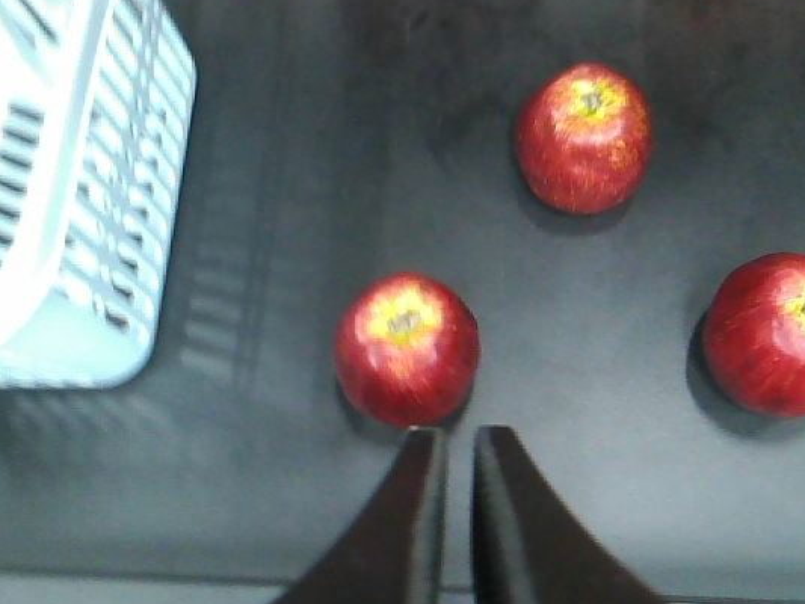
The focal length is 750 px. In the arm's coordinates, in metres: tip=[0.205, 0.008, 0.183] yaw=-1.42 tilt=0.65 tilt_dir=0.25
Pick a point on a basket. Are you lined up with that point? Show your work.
Basket: at (83, 71)
Where the gripper would land if lowered straight down: (457, 488)
Offset right in the image ~ -0.177 m
Offset up in the image ~ 0.183 m
Image right, in the arm's axes = (cos(yaw), sin(yaw)) = (cos(-1.42), sin(-1.42)) = (0.150, -0.989)
Image up, in the arm's axes = (-sin(yaw), cos(yaw)) = (0.989, 0.150)
Move = offset right * image right + offset up * image up = -0.177 * (0.150, -0.989) + 0.183 * (0.989, 0.150) = (0.154, 0.203) m
Goal = tip + move = (0.205, 0.008) + (0.154, 0.203) = (0.359, 0.211) m
Length of the move = sqrt(0.154**2 + 0.203**2) = 0.255 m
Lined up (within 0.02 m)? 0.255 >= 0.02, so no
